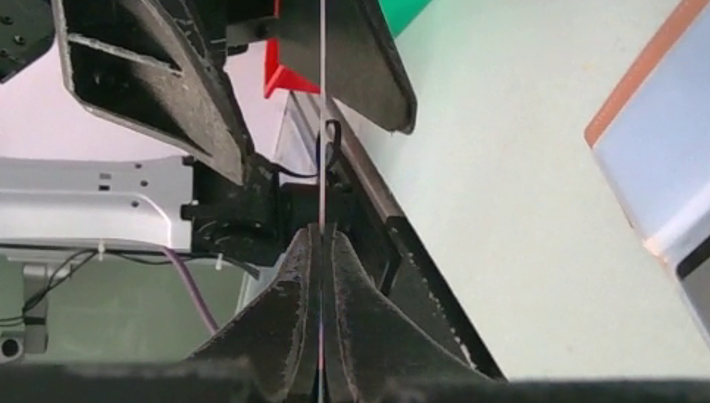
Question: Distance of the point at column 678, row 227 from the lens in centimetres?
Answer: 24.4 centimeters

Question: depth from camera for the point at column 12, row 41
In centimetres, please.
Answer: 29.3 centimeters

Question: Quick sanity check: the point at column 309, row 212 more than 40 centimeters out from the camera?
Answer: Yep

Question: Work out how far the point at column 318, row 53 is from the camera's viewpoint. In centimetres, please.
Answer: 22.8 centimeters

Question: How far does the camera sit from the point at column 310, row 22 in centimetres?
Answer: 22.6 centimeters

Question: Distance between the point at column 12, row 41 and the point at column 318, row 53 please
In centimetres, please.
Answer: 16.7 centimeters

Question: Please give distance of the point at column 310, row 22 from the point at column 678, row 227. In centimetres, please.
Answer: 15.8 centimeters

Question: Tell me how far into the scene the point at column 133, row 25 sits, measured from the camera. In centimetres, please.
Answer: 19.1 centimeters

